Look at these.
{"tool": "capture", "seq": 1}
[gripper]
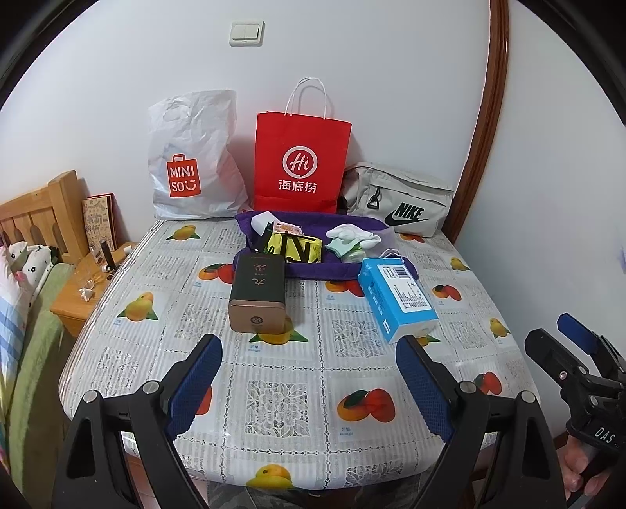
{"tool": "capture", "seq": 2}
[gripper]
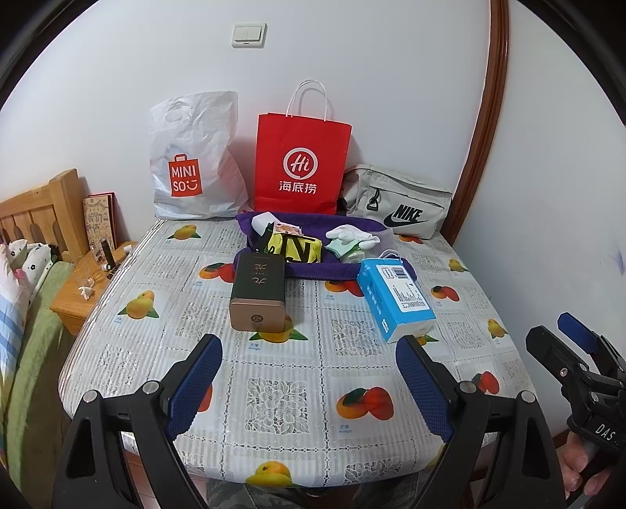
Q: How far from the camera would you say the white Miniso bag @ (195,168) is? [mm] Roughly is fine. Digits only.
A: 459
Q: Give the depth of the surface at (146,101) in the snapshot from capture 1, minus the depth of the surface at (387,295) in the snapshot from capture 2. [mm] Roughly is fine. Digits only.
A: 77
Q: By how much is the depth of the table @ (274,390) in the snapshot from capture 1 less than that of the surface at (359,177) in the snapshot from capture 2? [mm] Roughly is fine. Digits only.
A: 324
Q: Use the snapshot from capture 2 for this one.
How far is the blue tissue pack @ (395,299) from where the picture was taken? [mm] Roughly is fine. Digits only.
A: 377
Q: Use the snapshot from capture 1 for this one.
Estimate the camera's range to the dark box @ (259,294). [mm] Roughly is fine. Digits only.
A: 333
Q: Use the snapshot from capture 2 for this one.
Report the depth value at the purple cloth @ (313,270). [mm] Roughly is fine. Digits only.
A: 451
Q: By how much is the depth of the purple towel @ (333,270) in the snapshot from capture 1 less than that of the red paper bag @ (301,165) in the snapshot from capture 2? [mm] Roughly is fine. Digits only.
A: 111
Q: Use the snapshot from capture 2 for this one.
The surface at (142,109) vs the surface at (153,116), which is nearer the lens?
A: surface at (153,116)
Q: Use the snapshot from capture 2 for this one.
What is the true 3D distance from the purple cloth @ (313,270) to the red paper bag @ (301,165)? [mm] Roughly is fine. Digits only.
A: 290
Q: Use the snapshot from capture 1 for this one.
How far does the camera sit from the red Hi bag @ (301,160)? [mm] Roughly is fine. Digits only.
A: 549
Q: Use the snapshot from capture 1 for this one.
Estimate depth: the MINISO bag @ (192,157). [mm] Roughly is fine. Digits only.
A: 438
